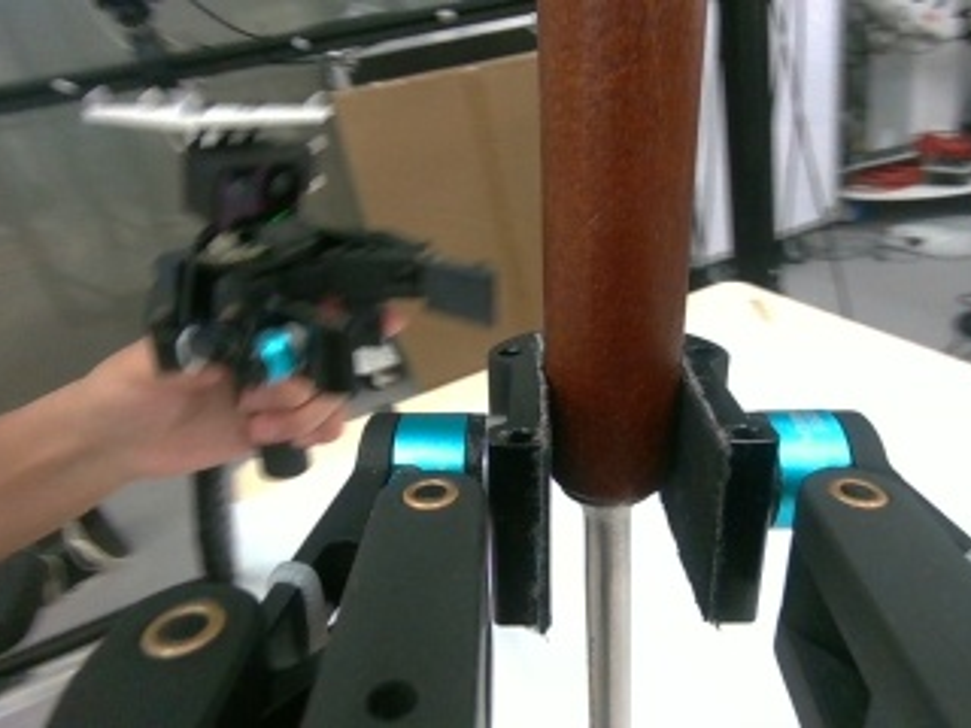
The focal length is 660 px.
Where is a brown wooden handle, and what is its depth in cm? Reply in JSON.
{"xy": [620, 47], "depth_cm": 7.0}
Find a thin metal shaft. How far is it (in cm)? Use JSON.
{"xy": [608, 520], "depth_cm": 9.5}
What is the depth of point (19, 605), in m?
0.403
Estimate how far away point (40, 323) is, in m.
2.214
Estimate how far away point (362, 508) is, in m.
0.076
